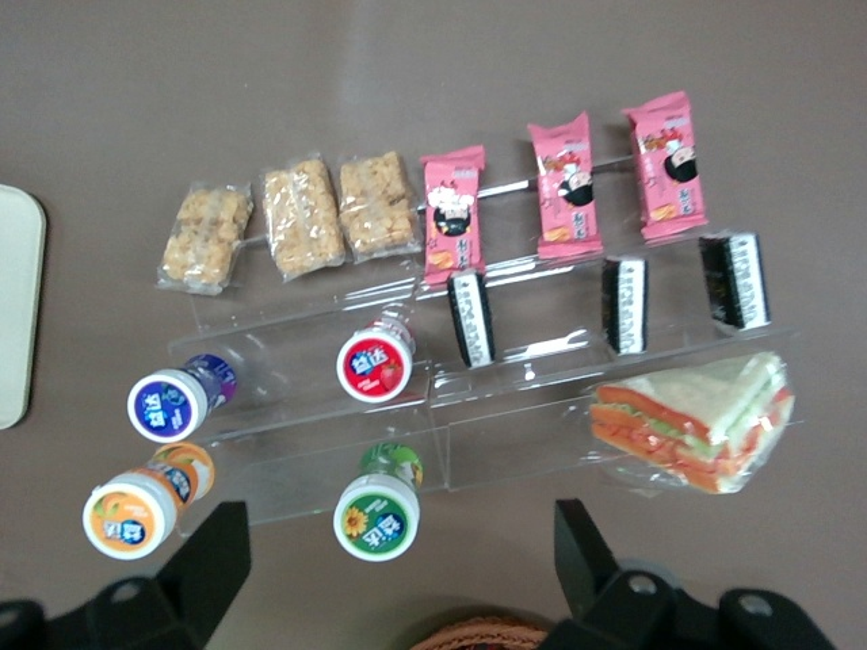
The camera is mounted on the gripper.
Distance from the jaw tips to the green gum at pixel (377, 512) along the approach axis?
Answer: 17 cm
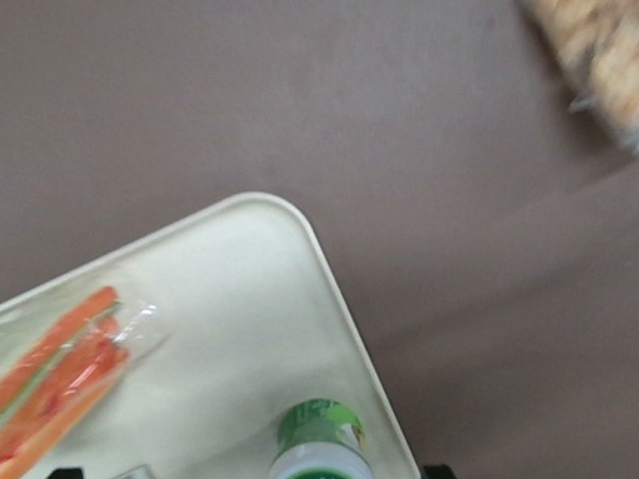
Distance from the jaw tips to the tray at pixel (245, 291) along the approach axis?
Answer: 18 cm
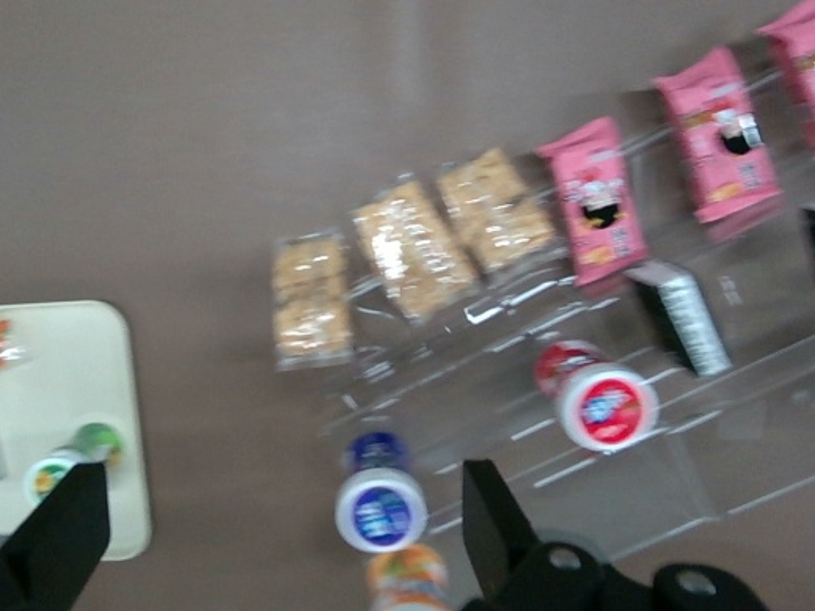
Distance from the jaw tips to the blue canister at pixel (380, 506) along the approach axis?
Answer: 23 cm
